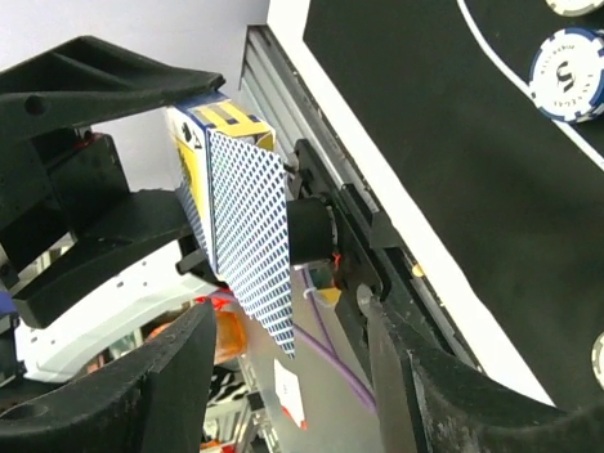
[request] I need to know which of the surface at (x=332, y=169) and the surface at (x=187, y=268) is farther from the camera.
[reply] I'd go with the surface at (x=332, y=169).
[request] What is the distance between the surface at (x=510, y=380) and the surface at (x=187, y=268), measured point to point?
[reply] Estimated: 10.2 inches.
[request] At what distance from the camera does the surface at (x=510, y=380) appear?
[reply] It's roughly 12.4 inches from the lens.
